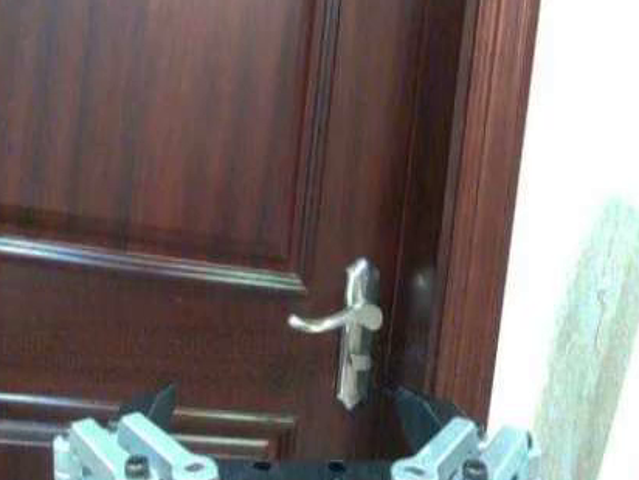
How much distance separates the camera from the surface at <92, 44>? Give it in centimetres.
About 55.5 cm.

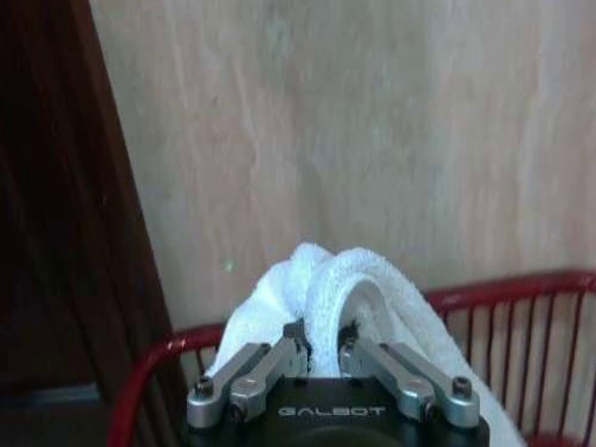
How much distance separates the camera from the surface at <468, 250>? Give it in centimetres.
About 31.4 cm.

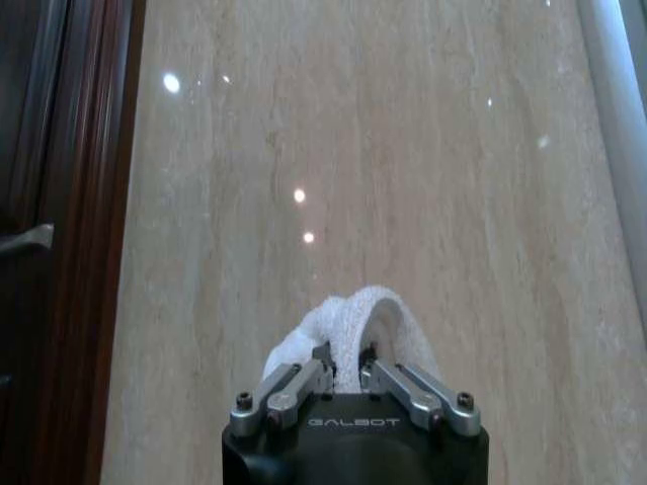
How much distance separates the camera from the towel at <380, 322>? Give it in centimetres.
About 19.0 cm.

